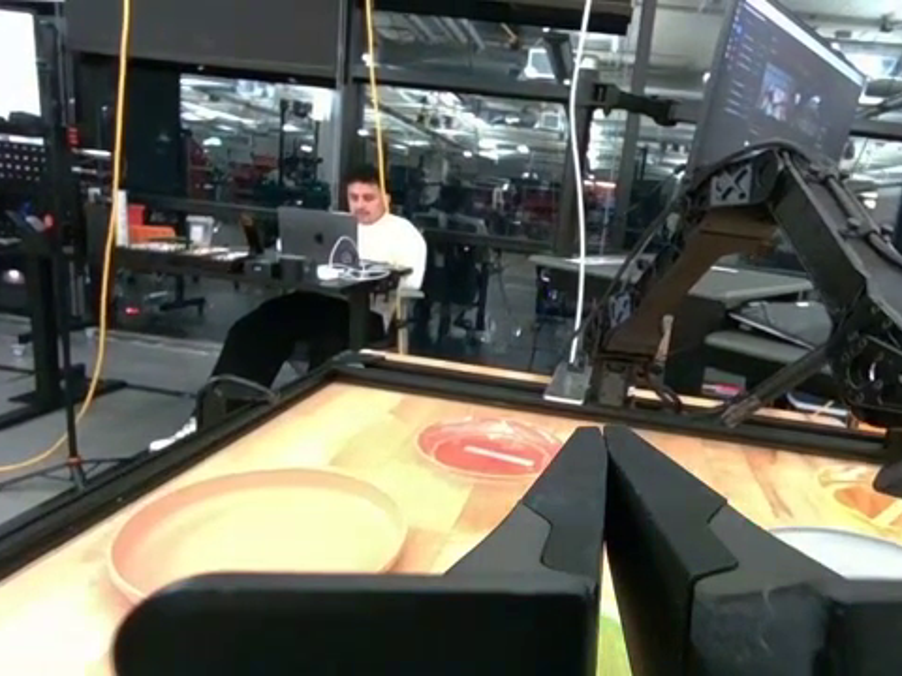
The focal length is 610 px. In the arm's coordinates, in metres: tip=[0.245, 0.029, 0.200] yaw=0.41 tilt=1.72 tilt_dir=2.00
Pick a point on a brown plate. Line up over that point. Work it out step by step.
Brown plate: at (279, 519)
Going straight down, the gripper lands: below the picture
Error right in the picture ≈ -0.191 m
Error up in the picture ≈ 0.339 m
Picture right, in the arm's axes = (cos(yaw), sin(yaw)) = (cos(0.41), sin(0.41)) = (0.917, 0.399)
Picture up, in the arm's axes = (-sin(yaw), cos(yaw)) = (-0.399, 0.917)
Move = error right · picture right + error up · picture up = -0.191 · (0.917, 0.399) + 0.339 · (-0.399, 0.917) = (-0.310, 0.235) m
Goal = tip + move = (0.245, 0.029) + (-0.310, 0.235) = (-0.065, 0.264) m
Distance to move = √((-0.310)² + 0.235²) = 0.389 m
Lined up to begin with (within 0.02 m)? 0.389 ≥ 0.02, so no
